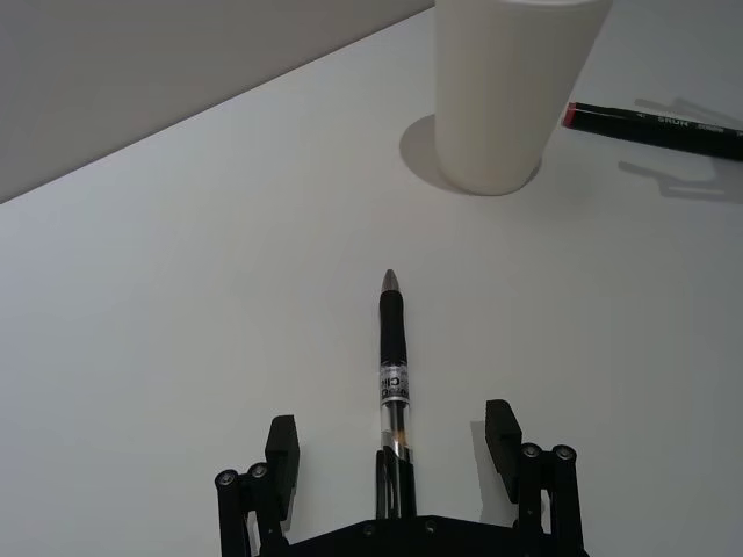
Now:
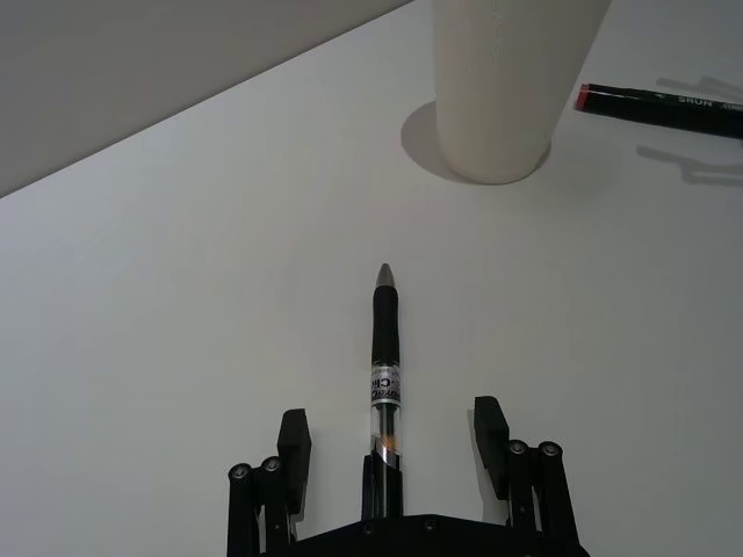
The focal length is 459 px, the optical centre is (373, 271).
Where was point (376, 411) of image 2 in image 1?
[386, 408]
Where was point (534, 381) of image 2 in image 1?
[533, 380]
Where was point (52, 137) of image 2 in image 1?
[57, 143]
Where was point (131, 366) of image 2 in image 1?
[145, 368]
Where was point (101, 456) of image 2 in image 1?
[119, 456]
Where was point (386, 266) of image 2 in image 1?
[390, 271]
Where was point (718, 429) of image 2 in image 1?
[700, 423]
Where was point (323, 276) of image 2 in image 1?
[330, 282]
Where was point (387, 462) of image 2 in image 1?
[399, 456]
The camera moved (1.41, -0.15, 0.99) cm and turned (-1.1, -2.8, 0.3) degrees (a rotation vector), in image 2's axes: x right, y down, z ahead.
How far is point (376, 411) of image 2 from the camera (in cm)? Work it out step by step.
Match in image 1: (386, 408)
Lens distortion: small
With the camera's turn undone = (386, 408) rotated by (1.1, 2.8, -0.3) degrees = (409, 399)
Shift in x = 409 - 376 = 33 px
Pixels from centre = 409 - 373 = 36 px
Depth = (focal length · move right - pixels from centre · move ahead) / shift = (459 · 1.41 - 36 · 0.99) / 33 = (647.19 - 35.64) / 33 = 611.55 / 33 = 18.5 cm
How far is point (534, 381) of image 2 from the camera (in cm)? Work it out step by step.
Match in image 1: (533, 380)
Lens distortion: small
With the camera's turn undone = (533, 380) rotated by (1.1, 2.8, -0.3) degrees = (558, 372)
Shift in x = 558 - 534 = 24 px
Pixels from centre = 558 - 373 = 185 px
Depth = (focal length · move right - pixels from centre · move ahead) / shift = (459 · 1.41 - 185 · 0.99) / 24 = (647.19 - 183.15) / 24 = 464.04 / 24 = 19.3 cm
